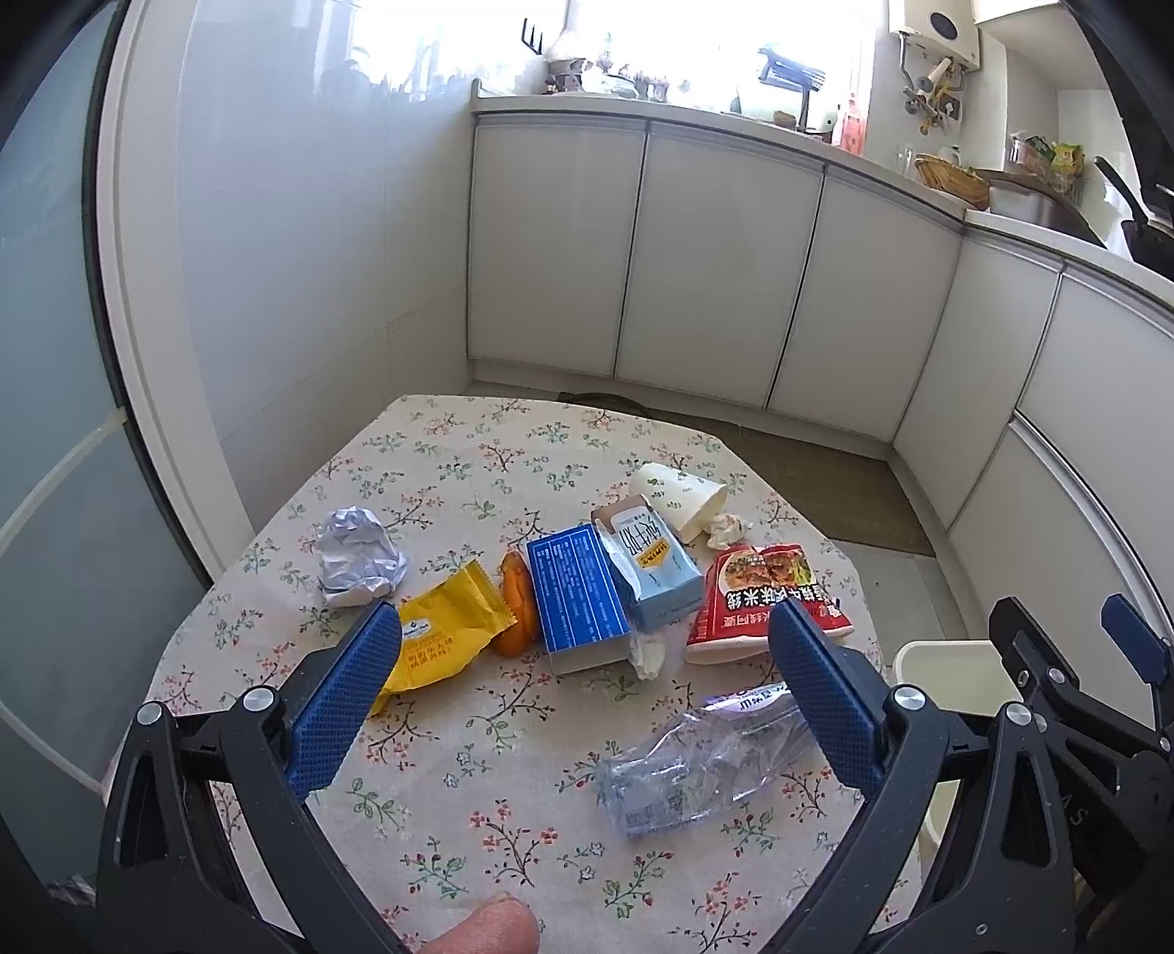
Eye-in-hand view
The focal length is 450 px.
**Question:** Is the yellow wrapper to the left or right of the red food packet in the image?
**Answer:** left

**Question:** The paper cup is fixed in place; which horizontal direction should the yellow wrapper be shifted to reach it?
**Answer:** right

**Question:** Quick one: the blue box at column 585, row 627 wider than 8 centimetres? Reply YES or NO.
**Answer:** NO.

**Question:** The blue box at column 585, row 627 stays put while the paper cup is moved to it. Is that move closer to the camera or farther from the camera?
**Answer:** closer

